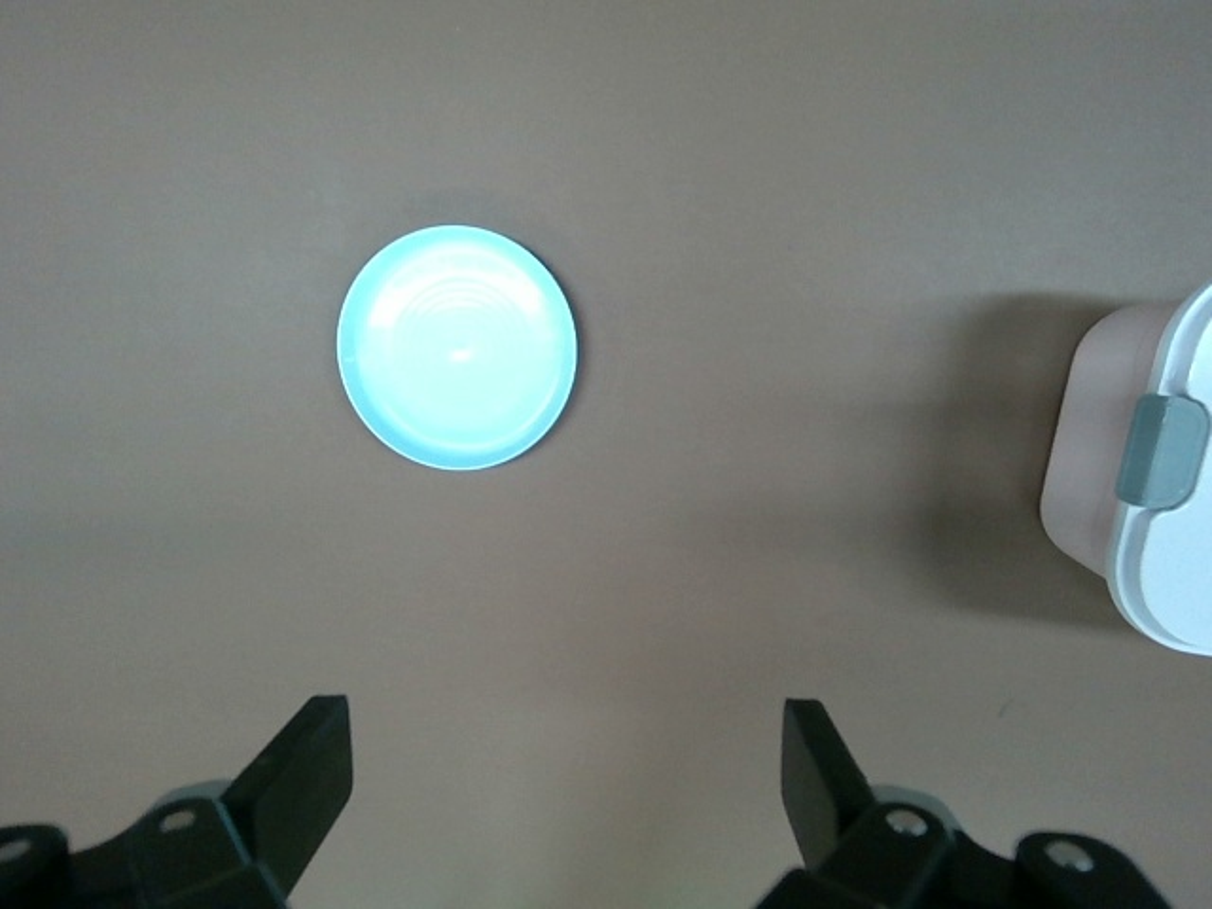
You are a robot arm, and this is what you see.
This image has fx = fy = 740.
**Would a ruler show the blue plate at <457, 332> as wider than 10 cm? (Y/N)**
Y

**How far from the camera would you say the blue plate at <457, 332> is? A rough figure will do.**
Maybe 57 cm.

